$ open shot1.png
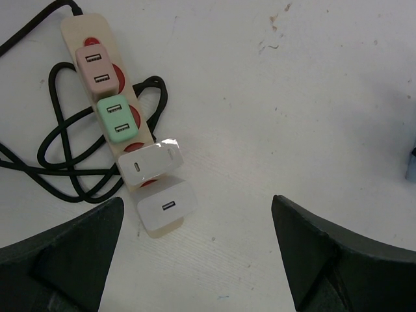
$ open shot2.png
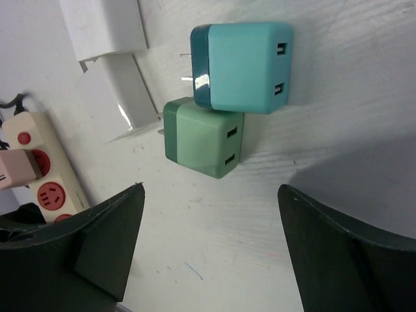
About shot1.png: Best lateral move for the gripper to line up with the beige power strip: left.
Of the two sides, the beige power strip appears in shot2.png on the left.
